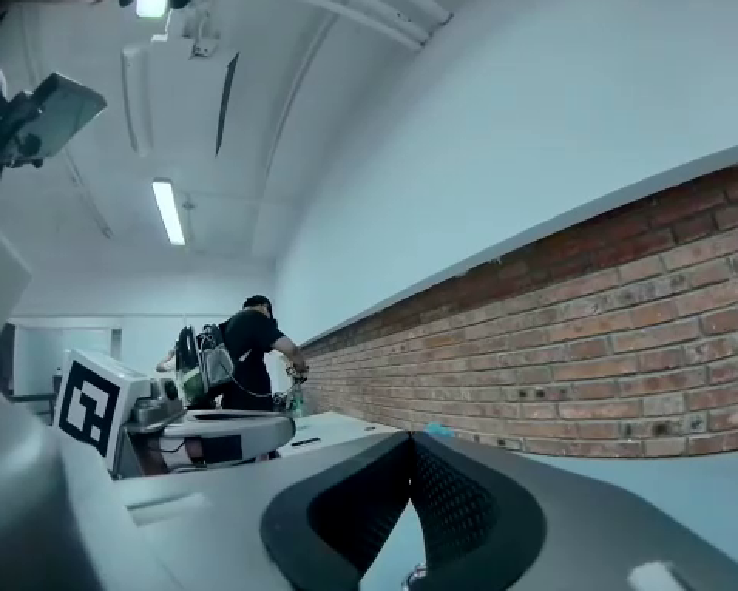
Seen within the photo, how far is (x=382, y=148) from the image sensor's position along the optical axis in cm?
115.4

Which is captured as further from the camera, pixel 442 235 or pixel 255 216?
pixel 255 216

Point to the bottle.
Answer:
[413, 580]

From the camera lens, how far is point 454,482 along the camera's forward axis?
58mm

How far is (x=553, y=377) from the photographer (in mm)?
487

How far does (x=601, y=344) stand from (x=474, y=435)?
0.543 meters

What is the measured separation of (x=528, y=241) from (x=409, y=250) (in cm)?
44.5

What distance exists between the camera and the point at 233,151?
1.999 meters

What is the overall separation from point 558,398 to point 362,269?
3.387 ft

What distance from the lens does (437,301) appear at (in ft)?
3.005

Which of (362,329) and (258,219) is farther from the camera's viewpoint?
(258,219)

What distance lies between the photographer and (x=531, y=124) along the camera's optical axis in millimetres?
472

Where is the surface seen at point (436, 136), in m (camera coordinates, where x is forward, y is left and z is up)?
(0.806, -0.234, 0.629)

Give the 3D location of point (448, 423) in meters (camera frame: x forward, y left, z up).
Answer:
(0.807, -0.307, -0.516)

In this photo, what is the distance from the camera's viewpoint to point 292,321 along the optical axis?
2.683m

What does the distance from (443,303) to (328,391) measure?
1576 millimetres

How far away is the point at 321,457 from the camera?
71 millimetres

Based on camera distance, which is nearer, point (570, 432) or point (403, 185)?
point (570, 432)
